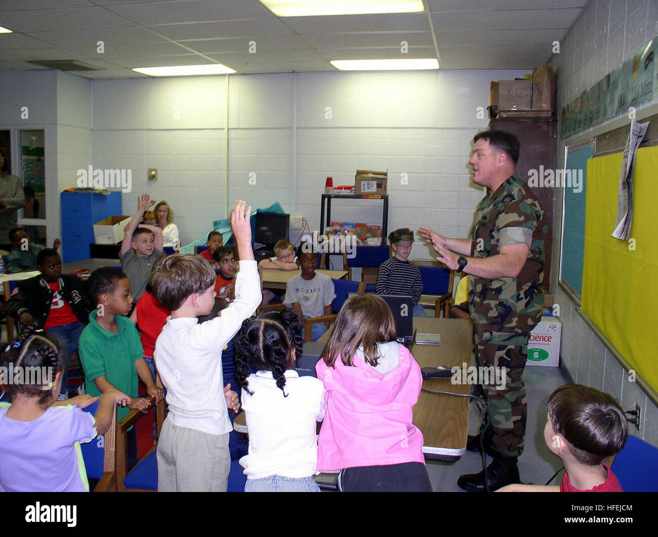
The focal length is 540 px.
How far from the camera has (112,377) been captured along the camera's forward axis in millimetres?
2508

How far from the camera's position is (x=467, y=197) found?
714 centimetres

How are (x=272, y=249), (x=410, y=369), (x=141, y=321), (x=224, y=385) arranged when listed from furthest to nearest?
(x=272, y=249), (x=141, y=321), (x=224, y=385), (x=410, y=369)

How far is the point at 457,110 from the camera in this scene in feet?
23.1

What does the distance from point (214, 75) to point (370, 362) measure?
7.00 m

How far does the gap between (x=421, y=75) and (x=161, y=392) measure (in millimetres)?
6052

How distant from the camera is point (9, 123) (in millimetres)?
7902

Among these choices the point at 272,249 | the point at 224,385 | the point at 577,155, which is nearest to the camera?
the point at 224,385

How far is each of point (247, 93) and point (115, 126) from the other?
2.20m

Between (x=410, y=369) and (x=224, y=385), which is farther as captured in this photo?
(x=224, y=385)

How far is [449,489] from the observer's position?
9.14ft

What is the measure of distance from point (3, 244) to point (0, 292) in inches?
106

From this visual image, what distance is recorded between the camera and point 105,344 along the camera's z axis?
8.16 ft

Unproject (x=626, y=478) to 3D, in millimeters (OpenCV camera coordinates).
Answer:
(841, 595, 1532)

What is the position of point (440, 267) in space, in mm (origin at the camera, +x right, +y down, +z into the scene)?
(1093, -12, 5332)

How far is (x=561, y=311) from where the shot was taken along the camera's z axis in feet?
15.5

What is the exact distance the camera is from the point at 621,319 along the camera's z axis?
2.67m

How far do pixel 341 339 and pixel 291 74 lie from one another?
6476 mm

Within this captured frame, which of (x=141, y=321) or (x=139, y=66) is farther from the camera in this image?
(x=139, y=66)

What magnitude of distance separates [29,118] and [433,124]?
5.72 m

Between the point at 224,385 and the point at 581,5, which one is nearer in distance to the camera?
the point at 224,385

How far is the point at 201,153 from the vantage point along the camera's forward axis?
7957mm
